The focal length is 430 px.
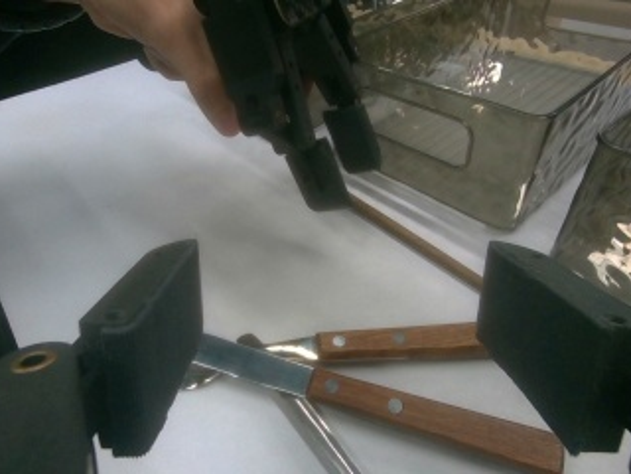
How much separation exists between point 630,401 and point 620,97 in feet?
0.897

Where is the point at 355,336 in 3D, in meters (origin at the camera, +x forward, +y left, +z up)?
(0.197, -0.018, -0.045)

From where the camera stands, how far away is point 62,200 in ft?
1.026

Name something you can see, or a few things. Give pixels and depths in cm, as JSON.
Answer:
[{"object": "wood-handled knife", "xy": [357, 388], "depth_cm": 17.8}]

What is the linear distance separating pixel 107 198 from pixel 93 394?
278 millimetres

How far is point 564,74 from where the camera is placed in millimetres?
410

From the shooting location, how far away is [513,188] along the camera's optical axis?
0.236 meters

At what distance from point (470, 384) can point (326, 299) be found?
80mm

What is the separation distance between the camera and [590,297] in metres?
0.075

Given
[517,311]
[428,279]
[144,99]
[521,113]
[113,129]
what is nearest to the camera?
[517,311]

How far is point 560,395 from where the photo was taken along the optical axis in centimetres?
7.6

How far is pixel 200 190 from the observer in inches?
12.24

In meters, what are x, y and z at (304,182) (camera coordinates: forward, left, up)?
(0.221, 0.006, 0.028)

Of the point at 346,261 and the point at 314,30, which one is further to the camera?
the point at 346,261

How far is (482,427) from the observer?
0.165 metres

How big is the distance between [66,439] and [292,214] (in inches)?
9.43

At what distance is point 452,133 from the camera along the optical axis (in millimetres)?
261

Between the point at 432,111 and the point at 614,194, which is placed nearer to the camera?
the point at 614,194
